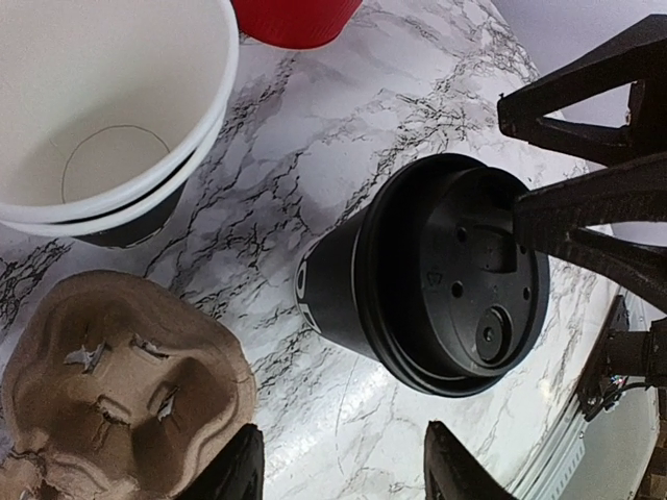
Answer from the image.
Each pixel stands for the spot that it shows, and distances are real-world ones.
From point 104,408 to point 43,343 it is 0.061 metres.
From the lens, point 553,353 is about 0.318 metres away.
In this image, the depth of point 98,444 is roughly 0.124 metres.
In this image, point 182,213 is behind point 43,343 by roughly 0.076 metres.
